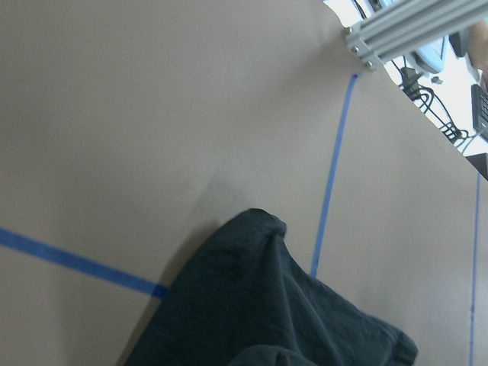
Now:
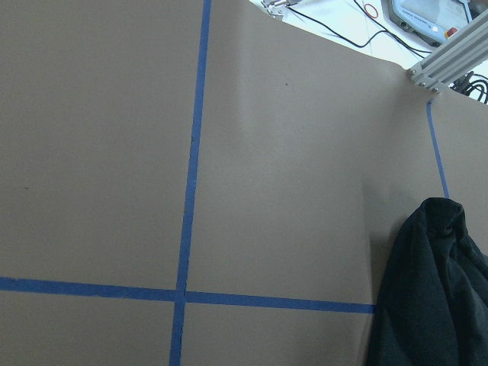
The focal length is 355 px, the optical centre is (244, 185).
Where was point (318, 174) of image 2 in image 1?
[151, 83]
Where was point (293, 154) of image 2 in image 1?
[124, 40]
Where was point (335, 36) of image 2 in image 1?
out of view
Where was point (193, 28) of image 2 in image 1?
out of view
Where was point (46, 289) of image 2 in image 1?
out of view
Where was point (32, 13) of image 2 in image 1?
out of view
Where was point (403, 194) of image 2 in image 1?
[271, 160]
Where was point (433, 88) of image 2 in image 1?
[367, 60]
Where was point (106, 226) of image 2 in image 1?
out of view
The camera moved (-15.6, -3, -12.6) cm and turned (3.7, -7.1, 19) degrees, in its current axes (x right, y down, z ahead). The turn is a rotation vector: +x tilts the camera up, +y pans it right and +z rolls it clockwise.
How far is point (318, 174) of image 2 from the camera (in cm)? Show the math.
Same point in image 1: (151, 83)
Lens distortion: small
Corrected for the turn = (151, 83) rotated by (-3.7, 7.1, -19) degrees = (174, 137)
Parallax in x = 174 - 318 = -144 px
Pixels from centre = 174 - 244 = -70 px
Depth = (focal length · move right - pixels from centre · move ahead) / parallax = (355 · (-15.6) - (-70) · (-12.6)) / (-144) = (-5538 - 882) / (-144) = -6420 / (-144) = 44.6 cm
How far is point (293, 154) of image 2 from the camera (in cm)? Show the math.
Same point in image 1: (124, 40)
Lens distortion: small
Corrected for the turn = (124, 40) rotated by (-3.7, 7.1, -19) degrees = (138, 108)
Parallax in x = 138 - 293 = -155 px
Pixels from centre = 138 - 244 = -106 px
Depth = (focal length · move right - pixels from centre · move ahead) / parallax = (355 · (-15.6) - (-106) · (-12.6)) / (-155) = (-5538 - 1335.6) / (-155) = -6873.6 / (-155) = 44.3 cm
